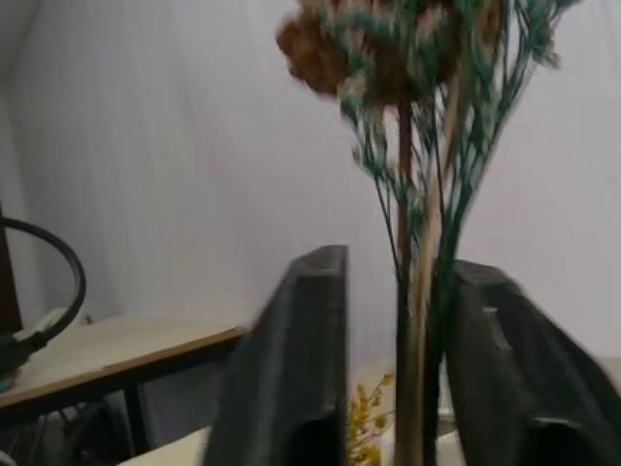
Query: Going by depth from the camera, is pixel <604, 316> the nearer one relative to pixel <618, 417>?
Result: no
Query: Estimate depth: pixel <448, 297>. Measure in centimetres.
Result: 8.9 centimetres
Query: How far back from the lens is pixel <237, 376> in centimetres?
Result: 6.7 centimetres
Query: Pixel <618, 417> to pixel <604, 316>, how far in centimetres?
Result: 69.7 centimetres
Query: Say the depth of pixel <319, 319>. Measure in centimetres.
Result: 7.5 centimetres
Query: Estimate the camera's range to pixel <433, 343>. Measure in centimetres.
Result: 8.9 centimetres
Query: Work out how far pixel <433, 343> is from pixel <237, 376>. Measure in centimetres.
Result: 3.5 centimetres
